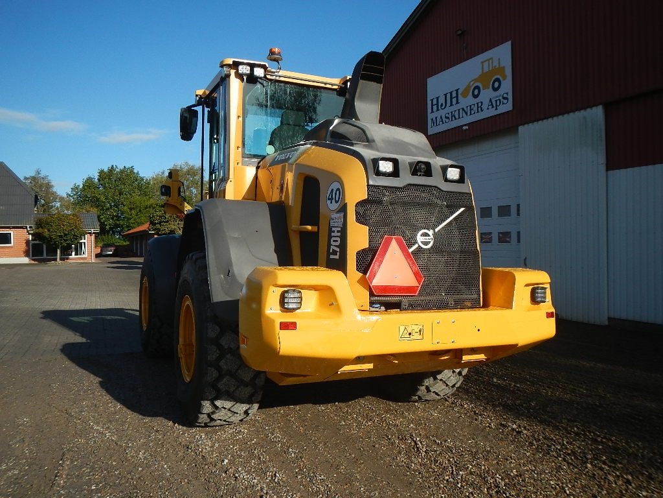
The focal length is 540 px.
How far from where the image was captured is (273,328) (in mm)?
3033

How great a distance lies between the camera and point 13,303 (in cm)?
1305

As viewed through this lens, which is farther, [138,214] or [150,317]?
[138,214]

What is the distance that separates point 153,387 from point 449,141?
9.63 m

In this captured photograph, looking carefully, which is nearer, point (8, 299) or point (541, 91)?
point (541, 91)

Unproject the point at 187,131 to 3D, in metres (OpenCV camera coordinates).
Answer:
(-1.53, -1.24, 5.78)

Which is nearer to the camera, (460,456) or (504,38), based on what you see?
(460,456)

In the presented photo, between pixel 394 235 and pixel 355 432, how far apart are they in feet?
4.66

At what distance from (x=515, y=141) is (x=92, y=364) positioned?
29.0ft

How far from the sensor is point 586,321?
31.2 feet

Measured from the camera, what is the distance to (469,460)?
3.34 meters

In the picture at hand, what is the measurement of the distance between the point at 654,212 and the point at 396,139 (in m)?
6.30

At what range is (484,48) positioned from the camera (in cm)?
1191

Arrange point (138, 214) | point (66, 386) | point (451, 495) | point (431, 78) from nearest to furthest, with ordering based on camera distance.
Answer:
point (451, 495) < point (66, 386) < point (431, 78) < point (138, 214)

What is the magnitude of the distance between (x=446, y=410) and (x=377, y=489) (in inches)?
60.7

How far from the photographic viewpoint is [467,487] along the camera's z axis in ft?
9.77

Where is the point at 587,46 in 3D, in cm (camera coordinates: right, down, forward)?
(446, -352, 949)

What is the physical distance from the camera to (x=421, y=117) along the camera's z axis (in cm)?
1394

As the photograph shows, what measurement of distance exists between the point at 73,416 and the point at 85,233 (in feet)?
157

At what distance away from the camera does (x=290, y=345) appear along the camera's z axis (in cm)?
304

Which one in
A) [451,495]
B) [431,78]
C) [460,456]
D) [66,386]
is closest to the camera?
[451,495]

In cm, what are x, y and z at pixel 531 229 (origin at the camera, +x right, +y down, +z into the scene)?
(385, -38, 1046)

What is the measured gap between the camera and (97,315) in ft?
34.9
